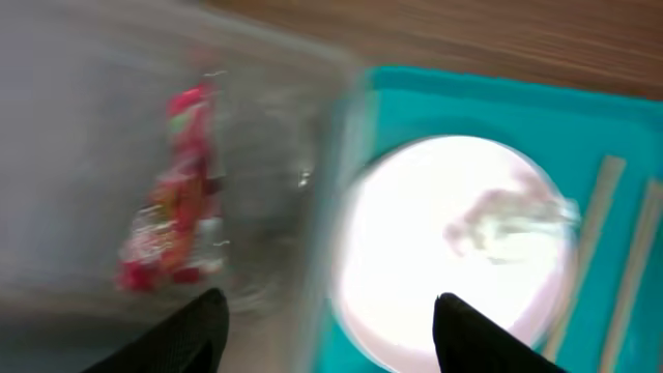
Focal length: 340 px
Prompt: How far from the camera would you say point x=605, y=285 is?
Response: 11.3 inches

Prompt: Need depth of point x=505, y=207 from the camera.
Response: 10.4 inches

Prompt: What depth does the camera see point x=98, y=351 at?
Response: 9.6 inches

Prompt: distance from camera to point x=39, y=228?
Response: 9.1 inches

